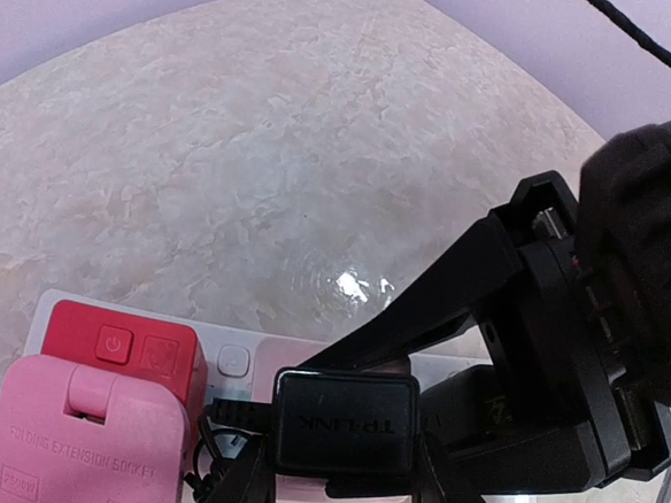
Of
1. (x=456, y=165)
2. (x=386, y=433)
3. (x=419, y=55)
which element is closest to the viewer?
(x=386, y=433)

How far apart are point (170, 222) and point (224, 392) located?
11.8 cm

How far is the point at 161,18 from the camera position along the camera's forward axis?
375 mm

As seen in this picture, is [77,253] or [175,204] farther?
[175,204]

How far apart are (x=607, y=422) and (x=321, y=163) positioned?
27.4cm

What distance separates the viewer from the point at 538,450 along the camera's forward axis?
8.6cm

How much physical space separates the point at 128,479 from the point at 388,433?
77 mm

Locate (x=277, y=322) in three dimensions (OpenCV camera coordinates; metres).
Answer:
(-0.035, 0.043, 0.242)

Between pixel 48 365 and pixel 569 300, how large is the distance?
15.5 centimetres

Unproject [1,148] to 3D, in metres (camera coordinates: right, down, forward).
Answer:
(-0.273, -0.084, 0.246)

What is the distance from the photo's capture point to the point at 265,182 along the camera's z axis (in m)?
0.294

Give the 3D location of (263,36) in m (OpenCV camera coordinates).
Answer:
(-0.078, -0.234, 0.395)

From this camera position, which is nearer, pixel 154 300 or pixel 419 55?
pixel 154 300

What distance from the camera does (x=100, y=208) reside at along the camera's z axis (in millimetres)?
247

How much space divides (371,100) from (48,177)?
11.64 inches

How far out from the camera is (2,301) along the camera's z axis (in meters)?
0.196

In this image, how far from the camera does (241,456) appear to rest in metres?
0.081

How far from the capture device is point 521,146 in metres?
0.411

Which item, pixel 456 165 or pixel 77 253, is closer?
pixel 77 253

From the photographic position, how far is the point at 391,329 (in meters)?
0.113

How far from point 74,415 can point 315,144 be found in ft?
0.893

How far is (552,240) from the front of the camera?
0.353ft

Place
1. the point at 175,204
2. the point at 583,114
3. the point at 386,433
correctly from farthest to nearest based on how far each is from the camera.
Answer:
the point at 583,114, the point at 175,204, the point at 386,433
